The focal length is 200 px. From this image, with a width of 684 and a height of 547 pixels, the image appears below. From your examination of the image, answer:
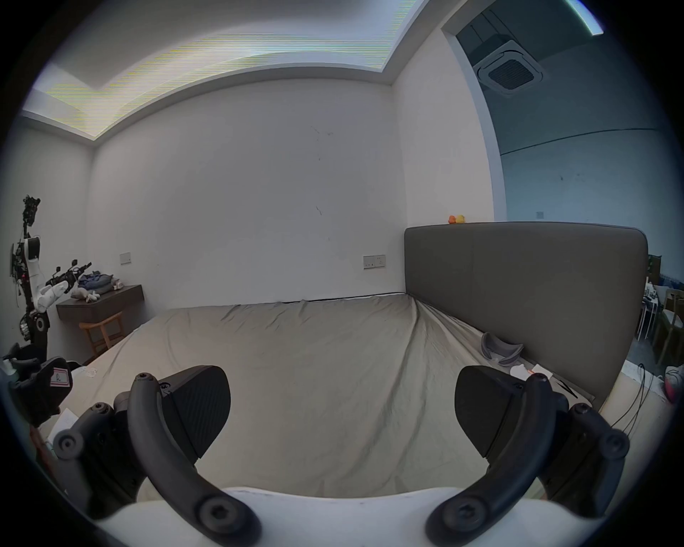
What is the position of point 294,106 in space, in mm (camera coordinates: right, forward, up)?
(-373, 1209, 1317)

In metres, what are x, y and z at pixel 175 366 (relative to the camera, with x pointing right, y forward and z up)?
(-0.692, 0.597, -0.385)

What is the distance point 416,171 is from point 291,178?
0.901 metres

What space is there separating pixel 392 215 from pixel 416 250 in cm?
35.5

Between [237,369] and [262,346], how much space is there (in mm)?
194

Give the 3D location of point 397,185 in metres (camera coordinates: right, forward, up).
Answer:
(0.437, 1.460, 0.702)

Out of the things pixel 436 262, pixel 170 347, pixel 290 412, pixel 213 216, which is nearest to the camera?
pixel 290 412

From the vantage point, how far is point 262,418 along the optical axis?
43.5cm

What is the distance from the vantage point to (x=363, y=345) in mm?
823

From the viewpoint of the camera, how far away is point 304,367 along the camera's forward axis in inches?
26.99

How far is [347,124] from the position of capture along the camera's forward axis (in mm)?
1312

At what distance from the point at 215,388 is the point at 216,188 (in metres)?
1.581

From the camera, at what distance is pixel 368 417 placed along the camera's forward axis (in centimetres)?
44.6

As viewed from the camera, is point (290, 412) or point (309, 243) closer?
point (290, 412)

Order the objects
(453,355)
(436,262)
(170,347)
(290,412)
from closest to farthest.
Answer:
(290,412), (453,355), (170,347), (436,262)

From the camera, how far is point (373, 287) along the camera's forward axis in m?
1.560

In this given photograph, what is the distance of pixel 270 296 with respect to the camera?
1.428 m

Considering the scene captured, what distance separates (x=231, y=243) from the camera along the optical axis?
1.307m

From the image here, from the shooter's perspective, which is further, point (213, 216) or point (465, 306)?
point (213, 216)

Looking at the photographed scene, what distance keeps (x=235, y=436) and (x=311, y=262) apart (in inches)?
47.04

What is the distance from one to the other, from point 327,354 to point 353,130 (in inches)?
61.40

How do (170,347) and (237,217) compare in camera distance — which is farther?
(237,217)

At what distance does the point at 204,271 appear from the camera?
1.296 m
